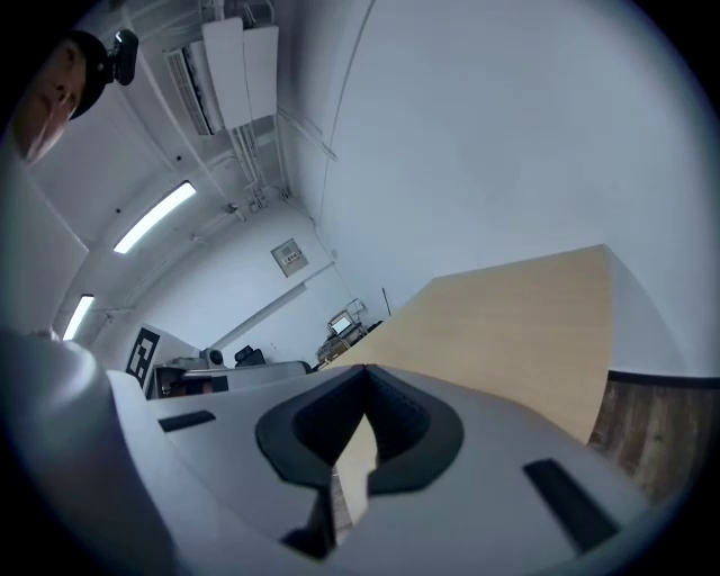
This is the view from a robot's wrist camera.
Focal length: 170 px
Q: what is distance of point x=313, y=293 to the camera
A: 294.3 cm
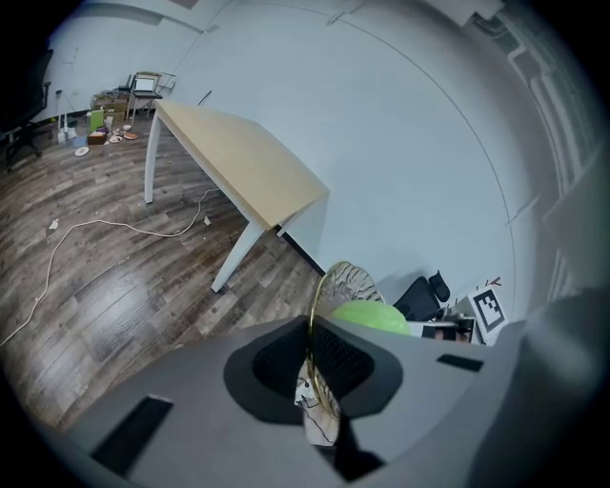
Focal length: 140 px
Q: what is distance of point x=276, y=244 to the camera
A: 147.6 cm
